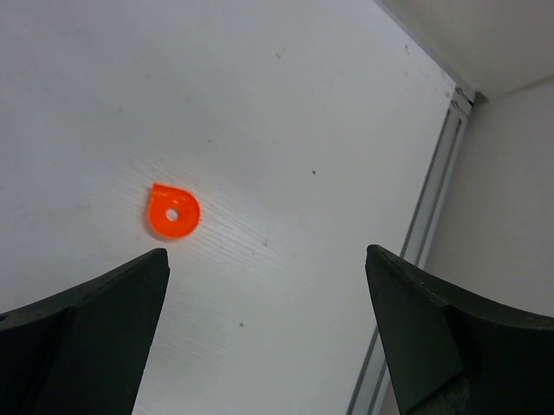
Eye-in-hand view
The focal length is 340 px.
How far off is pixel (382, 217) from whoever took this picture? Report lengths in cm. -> approx. 44.4 cm
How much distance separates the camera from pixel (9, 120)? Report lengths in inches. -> approx. 11.1 in
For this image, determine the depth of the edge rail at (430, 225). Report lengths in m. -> approx. 0.502 m
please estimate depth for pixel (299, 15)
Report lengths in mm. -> approx. 426 mm
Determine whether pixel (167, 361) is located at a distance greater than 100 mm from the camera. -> yes
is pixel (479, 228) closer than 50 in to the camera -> yes
